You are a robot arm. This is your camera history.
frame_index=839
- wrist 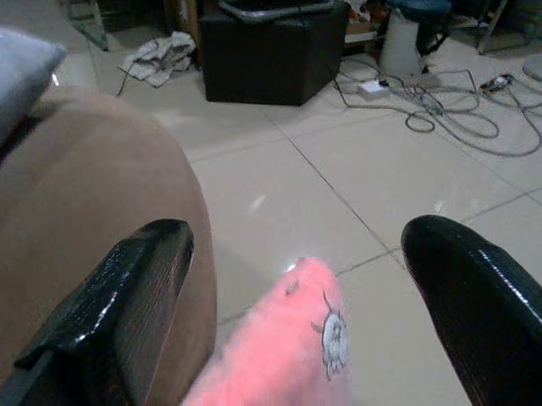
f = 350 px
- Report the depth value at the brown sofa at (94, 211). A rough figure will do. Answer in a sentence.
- From the lens, the brown sofa at (94, 211) is about 15in away.
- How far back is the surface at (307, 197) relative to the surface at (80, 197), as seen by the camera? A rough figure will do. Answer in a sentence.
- The surface at (307, 197) sits deeper in the scene than the surface at (80, 197), by 25in.
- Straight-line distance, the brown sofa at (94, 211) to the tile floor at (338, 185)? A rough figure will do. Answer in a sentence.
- As the crow flies, the brown sofa at (94, 211) to the tile floor at (338, 185) is 31in.
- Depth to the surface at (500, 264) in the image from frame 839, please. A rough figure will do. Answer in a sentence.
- From where the picture was taken, the surface at (500, 264) in the image from frame 839 is about 3in away.
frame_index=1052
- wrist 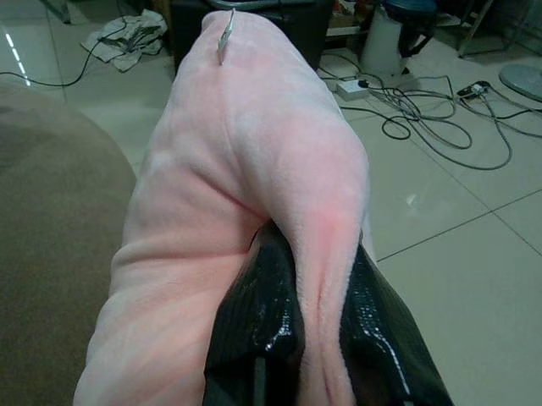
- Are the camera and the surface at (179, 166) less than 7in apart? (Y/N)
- Y
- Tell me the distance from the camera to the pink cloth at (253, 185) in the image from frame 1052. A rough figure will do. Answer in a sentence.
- The pink cloth at (253, 185) in the image from frame 1052 lies at roughly 4in from the camera.
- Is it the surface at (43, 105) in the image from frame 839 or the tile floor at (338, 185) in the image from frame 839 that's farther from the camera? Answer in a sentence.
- Between the surface at (43, 105) in the image from frame 839 and the tile floor at (338, 185) in the image from frame 839, the one lying at greater depth is the tile floor at (338, 185) in the image from frame 839.
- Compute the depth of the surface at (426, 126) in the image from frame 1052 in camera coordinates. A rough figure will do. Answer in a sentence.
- The estimated depth of the surface at (426, 126) in the image from frame 1052 from the camera is 54in.
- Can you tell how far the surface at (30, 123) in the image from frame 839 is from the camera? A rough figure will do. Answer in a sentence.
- The distance from the camera to the surface at (30, 123) in the image from frame 839 is 19in.
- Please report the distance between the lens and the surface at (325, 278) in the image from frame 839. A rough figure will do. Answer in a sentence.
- The distance from the camera to the surface at (325, 278) in the image from frame 839 is 17in.
